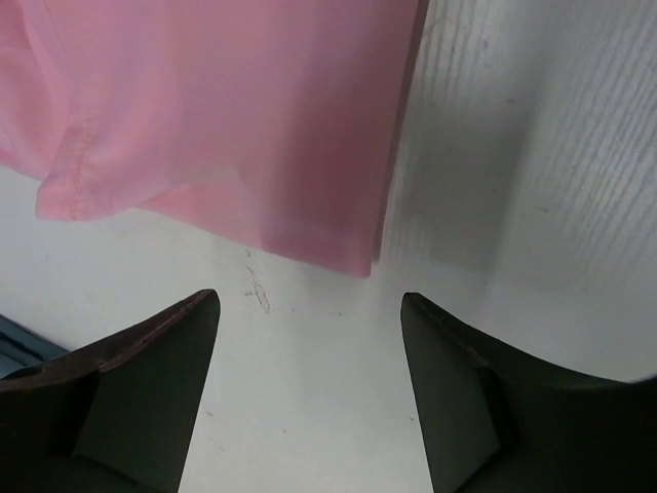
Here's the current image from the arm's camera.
Input: Along the viewing direction, how far away is the pink shirt at (226, 104), in inches? Roughly is fine.
Output: About 7 inches.
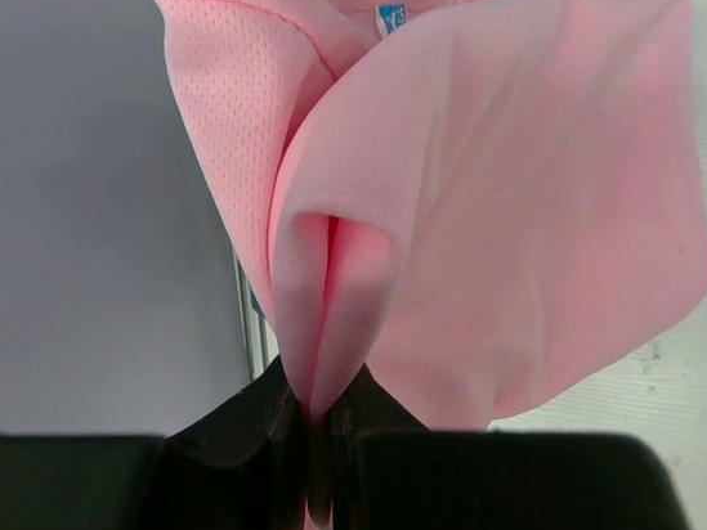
Input: Along the viewing direction, how far away is point (129, 362), in inches? Roughly is fine.
Output: About 15 inches.
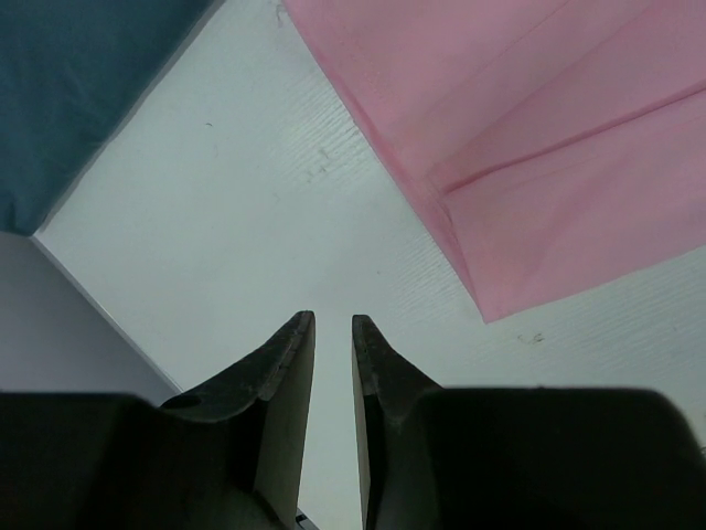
Input: Along the viewing direction, how far away is the teal-blue t-shirt at (77, 77), in inches? Roughly is fine.
Output: About 11 inches.
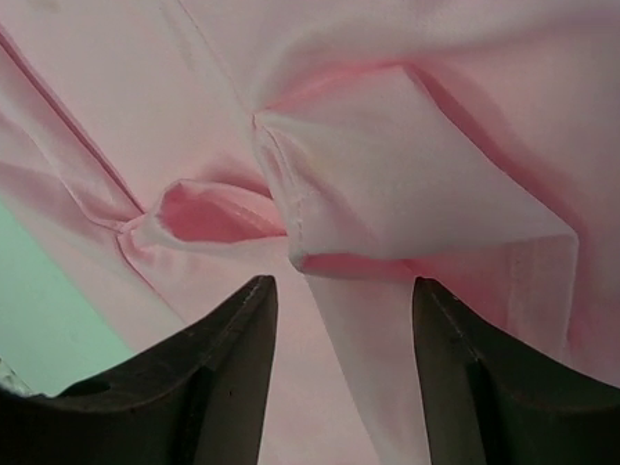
Input: Along the viewing direction, how far away is point (134, 163), in inches? Roughly is fine.
Output: About 9 inches.
